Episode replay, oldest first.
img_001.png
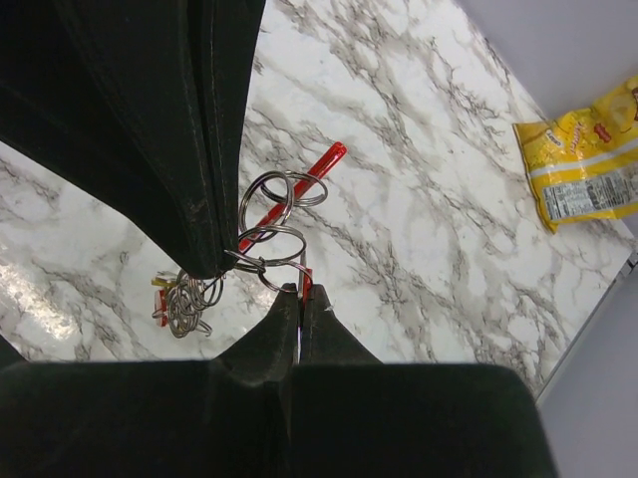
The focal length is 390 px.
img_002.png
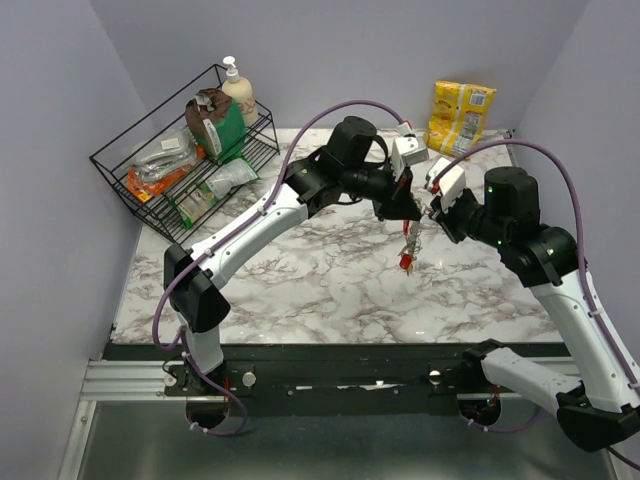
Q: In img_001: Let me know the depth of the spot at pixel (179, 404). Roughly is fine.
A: 0.03 metres
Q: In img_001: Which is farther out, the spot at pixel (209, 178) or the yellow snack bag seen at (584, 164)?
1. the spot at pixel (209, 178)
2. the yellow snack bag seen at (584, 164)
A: 2. the yellow snack bag seen at (584, 164)
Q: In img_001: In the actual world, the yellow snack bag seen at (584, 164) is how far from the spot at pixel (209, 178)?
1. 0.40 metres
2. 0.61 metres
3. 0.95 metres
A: 2. 0.61 metres
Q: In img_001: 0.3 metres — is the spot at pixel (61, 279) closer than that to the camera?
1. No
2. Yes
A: 1. No
